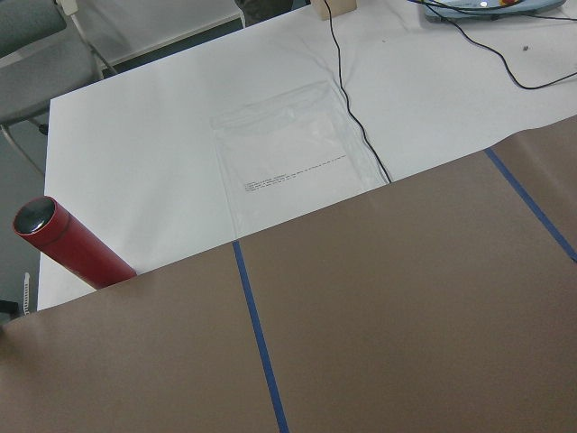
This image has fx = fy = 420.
camera distance the surface at (352, 104) minus the surface at (197, 262): 0.263 meters
camera distance the surface at (185, 89) minus the surface at (572, 89): 0.218 meters
the surface at (307, 254) → the surface at (134, 390) length: 0.283 meters
range to the surface at (307, 254): 0.588 meters
the surface at (134, 390) depth (from camera): 0.531 meters
